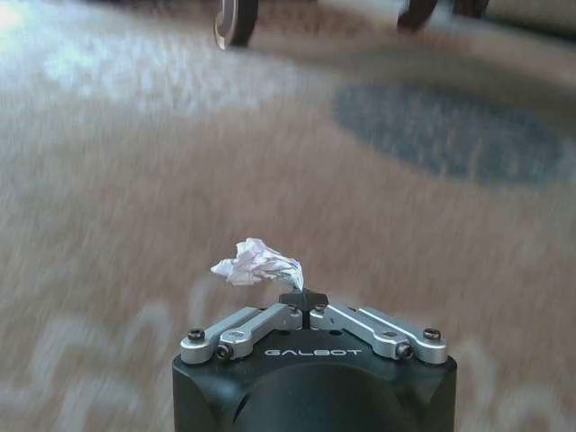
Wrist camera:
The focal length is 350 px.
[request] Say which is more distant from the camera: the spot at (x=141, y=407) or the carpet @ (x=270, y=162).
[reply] carpet @ (x=270, y=162)
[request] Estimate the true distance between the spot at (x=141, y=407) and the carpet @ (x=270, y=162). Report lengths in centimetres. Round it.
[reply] 28
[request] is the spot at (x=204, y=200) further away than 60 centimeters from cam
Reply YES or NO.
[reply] NO
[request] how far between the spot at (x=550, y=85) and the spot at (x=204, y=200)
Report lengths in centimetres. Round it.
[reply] 87
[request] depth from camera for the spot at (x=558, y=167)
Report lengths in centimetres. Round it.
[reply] 48
